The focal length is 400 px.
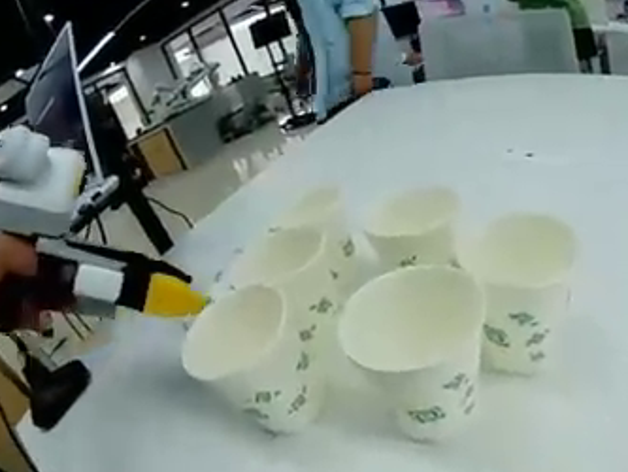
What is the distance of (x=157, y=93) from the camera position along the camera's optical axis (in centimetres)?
436.2

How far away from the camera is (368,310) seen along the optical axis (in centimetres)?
20.7

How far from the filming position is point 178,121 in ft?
13.73

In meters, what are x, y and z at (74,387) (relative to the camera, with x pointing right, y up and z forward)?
(-0.279, -0.158, 0.367)

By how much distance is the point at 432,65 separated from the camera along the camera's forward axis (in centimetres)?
102.1

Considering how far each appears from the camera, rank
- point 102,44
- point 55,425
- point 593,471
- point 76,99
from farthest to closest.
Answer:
1. point 102,44
2. point 76,99
3. point 55,425
4. point 593,471

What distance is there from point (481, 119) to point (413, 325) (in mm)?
584

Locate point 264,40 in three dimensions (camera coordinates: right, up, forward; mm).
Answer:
(-509, 1974, 3602)

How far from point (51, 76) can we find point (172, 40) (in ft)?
17.85

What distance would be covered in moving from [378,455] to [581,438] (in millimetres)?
122

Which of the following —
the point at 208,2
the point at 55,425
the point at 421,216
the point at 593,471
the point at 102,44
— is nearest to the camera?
the point at 593,471

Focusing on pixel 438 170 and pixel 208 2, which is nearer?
pixel 438 170

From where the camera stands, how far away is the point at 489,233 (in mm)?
222

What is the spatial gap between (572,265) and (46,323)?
35.9cm

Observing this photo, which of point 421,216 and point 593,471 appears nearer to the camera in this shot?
point 593,471

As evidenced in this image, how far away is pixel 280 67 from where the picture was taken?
14.112 feet

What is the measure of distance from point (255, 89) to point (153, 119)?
129.8 centimetres

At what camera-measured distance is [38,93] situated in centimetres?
53.9

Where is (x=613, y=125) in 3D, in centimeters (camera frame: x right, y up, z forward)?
(46.8, 20.5, 48.5)

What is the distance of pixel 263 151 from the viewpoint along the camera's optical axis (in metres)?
3.80

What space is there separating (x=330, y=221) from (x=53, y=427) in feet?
1.24

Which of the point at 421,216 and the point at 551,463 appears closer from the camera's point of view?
the point at 551,463

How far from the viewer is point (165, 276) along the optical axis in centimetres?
27.2
